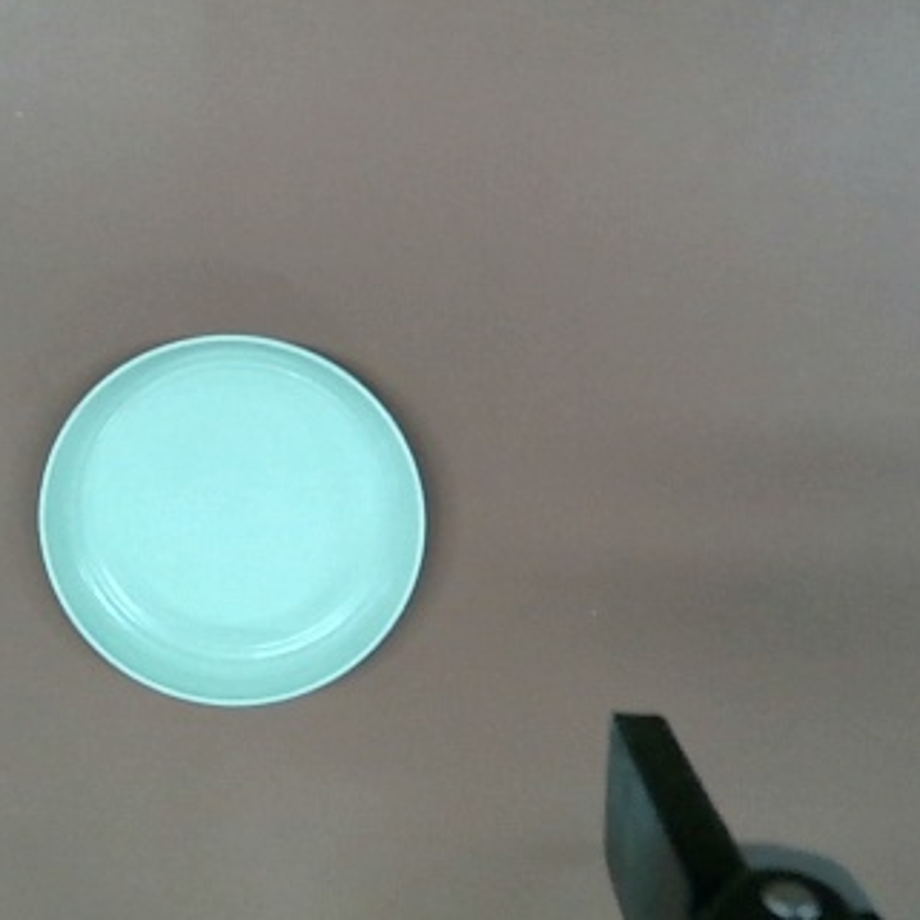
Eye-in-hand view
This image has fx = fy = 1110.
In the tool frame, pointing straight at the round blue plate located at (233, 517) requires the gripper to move down.
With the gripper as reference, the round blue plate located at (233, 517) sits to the left.
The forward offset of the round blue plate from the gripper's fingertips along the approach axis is 41.9 cm.
